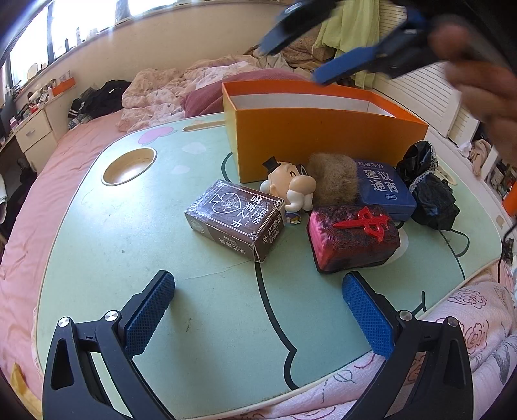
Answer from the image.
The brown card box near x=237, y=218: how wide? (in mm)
40
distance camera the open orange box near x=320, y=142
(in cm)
14.3
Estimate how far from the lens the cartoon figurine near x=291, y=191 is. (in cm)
12.7
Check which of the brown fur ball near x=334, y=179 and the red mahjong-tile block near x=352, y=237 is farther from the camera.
brown fur ball
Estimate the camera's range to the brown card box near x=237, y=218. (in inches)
4.6
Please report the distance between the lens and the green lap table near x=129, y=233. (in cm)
13.6
